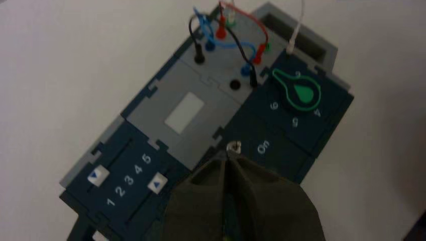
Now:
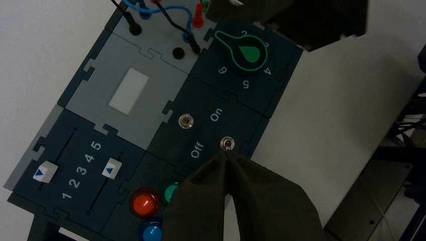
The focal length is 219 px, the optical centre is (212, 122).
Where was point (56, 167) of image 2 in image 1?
[107, 172]
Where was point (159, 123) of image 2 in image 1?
[208, 147]
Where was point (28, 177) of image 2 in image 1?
[82, 178]
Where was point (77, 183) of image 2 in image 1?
[123, 192]
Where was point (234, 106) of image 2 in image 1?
[282, 141]
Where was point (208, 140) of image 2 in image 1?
hidden
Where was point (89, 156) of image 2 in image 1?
[138, 168]
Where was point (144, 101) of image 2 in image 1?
[197, 124]
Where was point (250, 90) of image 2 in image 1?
[299, 128]
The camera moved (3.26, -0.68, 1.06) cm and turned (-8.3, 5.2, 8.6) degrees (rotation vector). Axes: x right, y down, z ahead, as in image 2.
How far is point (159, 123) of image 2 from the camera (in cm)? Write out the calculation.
Match in image 1: (208, 147)
Lens distortion: small
Without the rotation = (208, 147) rotated by (8.3, -5.2, -8.6) degrees = (190, 117)
Disparity in x = 190 - 159 = 31 px
Pixels from centre = 190 - 212 = -22 px
Depth = (focal length * move right - pixels from centre * move ahead) / disparity = (219 * 3.26 - (-22) * 1.06) / 31 = (713.94 - (-23.32)) / 31 = 737.26 / 31 = 23.8 cm
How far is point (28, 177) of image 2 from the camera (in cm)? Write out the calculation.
Match in image 1: (82, 178)
Lens distortion: small
Without the rotation = (82, 178) rotated by (8.3, -5.2, -8.6) degrees = (67, 168)
Disparity in x = 67 - 28 = 39 px
Pixels from centre = 67 - 212 = -145 px
Depth = (focal length * move right - pixels from centre * move ahead) / disparity = (219 * 3.26 - (-145) * 1.06) / 39 = (713.94 - (-153.7)) / 39 = 867.64 / 39 = 22.2 cm
